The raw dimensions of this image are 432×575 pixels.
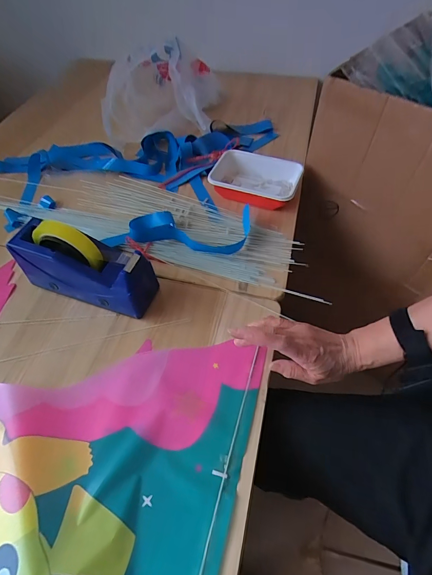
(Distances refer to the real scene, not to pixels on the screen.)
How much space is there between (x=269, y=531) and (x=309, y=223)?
0.701 m

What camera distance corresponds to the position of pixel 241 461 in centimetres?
39.0

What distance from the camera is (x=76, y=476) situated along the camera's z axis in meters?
0.377

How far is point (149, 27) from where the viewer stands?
0.727 metres

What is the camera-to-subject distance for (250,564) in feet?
2.272

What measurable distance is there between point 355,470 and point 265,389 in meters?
0.151

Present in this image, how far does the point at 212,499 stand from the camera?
1.206 ft

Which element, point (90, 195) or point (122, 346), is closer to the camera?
point (122, 346)

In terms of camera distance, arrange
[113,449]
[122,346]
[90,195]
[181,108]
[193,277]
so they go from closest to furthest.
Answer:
[113,449] < [122,346] < [193,277] < [90,195] < [181,108]

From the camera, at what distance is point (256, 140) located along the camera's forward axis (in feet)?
2.597

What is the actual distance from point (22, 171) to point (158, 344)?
1.767ft

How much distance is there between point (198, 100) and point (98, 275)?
0.618 metres

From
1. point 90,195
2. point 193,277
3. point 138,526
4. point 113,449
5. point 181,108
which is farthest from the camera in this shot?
point 181,108

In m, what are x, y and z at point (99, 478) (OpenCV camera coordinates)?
(-0.133, 0.219, 0.377)

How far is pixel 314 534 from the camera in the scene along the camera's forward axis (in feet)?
2.501

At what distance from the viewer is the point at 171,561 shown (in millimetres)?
340

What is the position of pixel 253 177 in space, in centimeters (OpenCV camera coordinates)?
(7.9, -23.0, 68.7)

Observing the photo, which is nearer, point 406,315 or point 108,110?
point 406,315

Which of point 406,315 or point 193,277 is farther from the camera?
point 193,277

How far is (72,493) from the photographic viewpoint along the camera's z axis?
367mm

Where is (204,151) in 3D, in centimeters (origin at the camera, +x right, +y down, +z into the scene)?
(-2.4, -30.0, 72.6)

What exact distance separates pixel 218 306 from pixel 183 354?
97 millimetres

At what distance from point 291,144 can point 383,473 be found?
2.372ft
